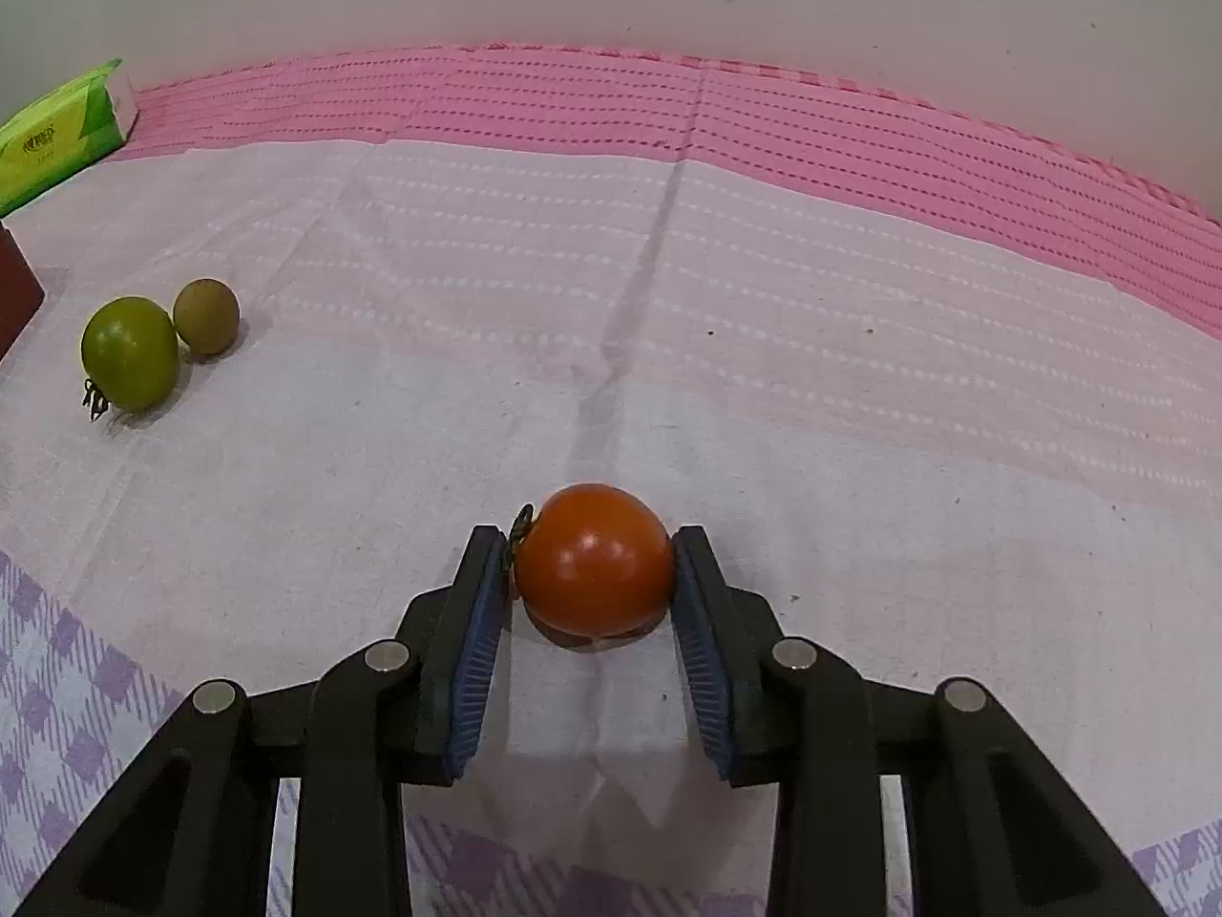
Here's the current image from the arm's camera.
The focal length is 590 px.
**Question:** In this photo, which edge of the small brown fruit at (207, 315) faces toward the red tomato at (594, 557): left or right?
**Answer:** Right

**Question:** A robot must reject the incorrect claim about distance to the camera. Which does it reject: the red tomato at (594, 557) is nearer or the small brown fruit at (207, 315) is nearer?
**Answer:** The small brown fruit is nearer

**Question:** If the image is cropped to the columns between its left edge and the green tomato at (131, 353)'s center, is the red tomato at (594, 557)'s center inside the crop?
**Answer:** No

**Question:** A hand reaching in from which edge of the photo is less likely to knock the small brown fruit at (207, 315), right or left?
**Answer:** Right

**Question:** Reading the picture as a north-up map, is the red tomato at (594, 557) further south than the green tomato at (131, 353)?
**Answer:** Yes

